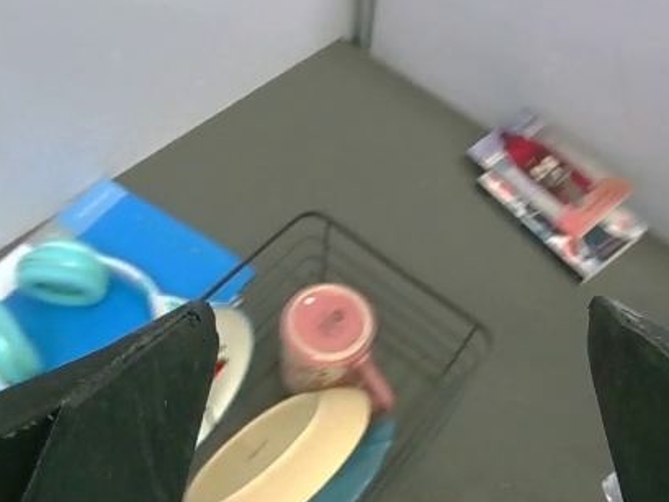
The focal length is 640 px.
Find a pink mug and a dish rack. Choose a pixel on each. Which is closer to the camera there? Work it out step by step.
Pink mug: at (329, 324), depth ~ 59.0 cm
Dish rack: at (431, 344), depth ~ 74.4 cm
Comparison: 59.0 < 74.4
Closer: pink mug
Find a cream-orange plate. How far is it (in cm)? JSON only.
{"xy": [264, 475], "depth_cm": 46.7}
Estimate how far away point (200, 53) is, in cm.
82.7
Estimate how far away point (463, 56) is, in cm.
97.6
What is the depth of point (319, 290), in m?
0.608
